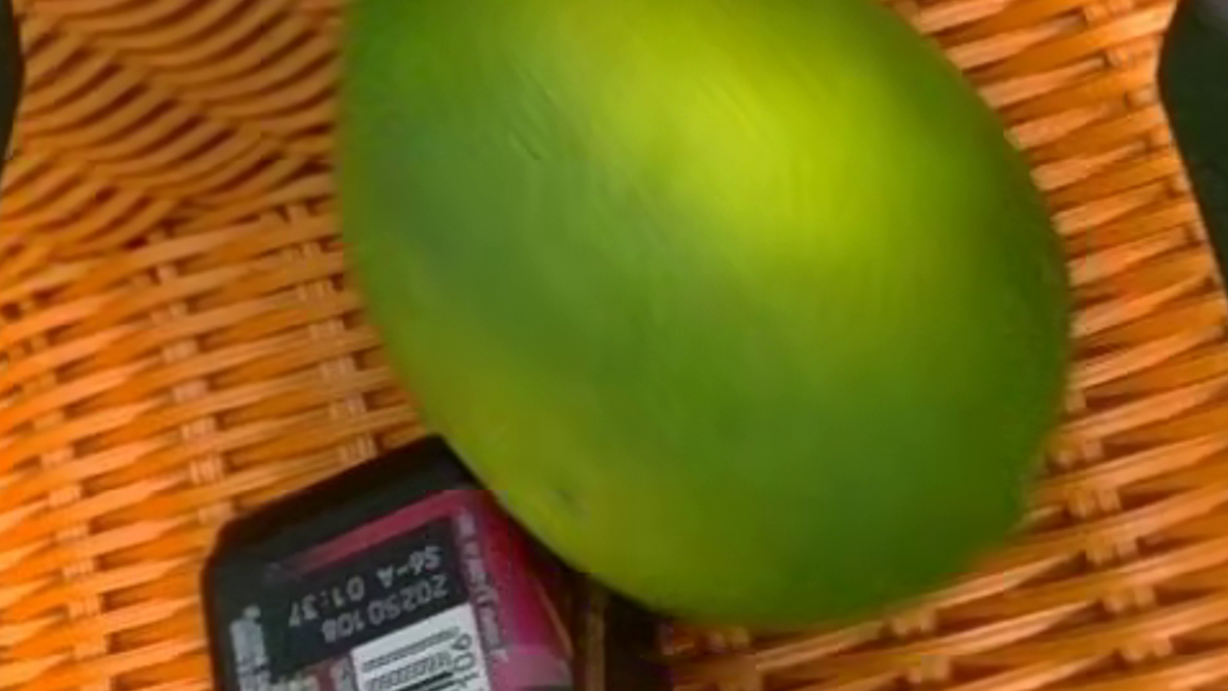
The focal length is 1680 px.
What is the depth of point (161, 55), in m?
0.21
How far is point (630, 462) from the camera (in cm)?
15.9
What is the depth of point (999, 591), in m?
0.20
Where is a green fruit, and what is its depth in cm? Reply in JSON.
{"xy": [705, 261], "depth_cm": 15.4}
